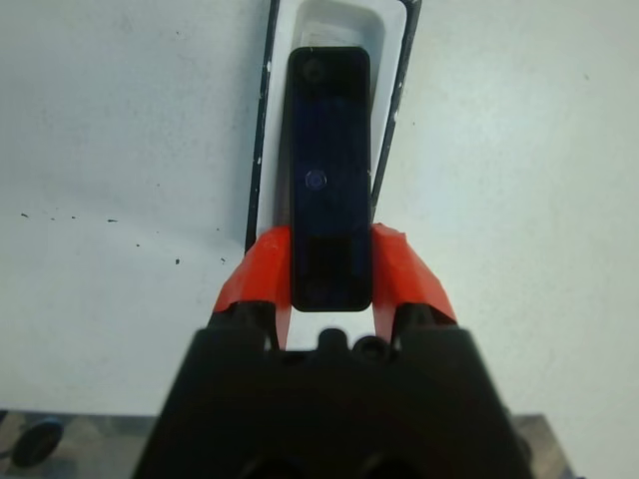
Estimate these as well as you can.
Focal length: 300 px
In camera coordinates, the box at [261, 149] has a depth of 112 millimetres.
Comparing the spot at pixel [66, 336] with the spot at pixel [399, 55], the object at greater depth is the spot at pixel [66, 336].
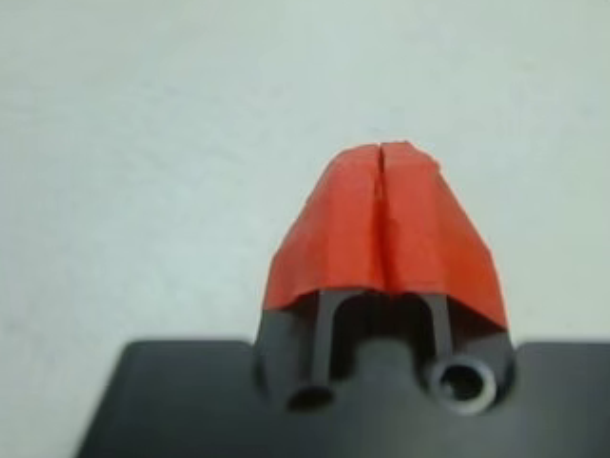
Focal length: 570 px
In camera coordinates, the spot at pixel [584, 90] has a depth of 348 millimetres.
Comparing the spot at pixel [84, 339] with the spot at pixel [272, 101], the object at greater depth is the spot at pixel [272, 101].
